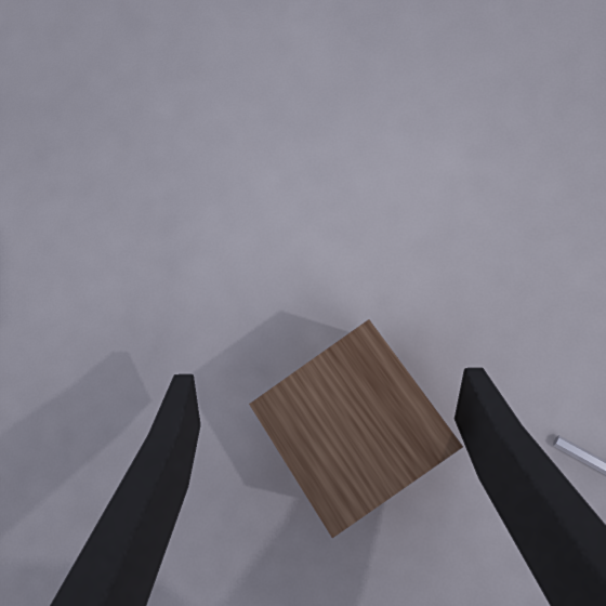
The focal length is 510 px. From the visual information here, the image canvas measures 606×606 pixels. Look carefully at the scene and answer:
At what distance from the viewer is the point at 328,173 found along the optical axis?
18.6cm

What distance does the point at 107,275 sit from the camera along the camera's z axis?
0.19 meters

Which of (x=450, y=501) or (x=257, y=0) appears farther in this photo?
(x=257, y=0)

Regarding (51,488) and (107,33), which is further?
(107,33)

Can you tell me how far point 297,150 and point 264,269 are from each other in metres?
0.05

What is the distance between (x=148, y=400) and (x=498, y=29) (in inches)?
7.23

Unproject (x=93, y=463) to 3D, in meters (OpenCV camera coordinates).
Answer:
(-0.073, 0.056, 0.178)

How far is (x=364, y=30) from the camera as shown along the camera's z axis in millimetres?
196

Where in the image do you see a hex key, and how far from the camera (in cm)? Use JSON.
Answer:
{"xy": [580, 453], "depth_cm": 14.9}

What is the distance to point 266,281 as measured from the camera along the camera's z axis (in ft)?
0.59

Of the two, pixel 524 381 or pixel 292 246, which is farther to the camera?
pixel 292 246

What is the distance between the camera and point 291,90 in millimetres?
196

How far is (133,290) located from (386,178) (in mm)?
101

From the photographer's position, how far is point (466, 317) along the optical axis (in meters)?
0.17

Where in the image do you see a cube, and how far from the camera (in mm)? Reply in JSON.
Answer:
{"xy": [354, 427], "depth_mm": 128}

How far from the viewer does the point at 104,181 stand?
20.2 cm

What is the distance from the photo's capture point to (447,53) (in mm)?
188

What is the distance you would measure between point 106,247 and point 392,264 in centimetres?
10.8

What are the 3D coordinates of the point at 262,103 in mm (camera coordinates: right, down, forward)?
(-16, -77, 197)
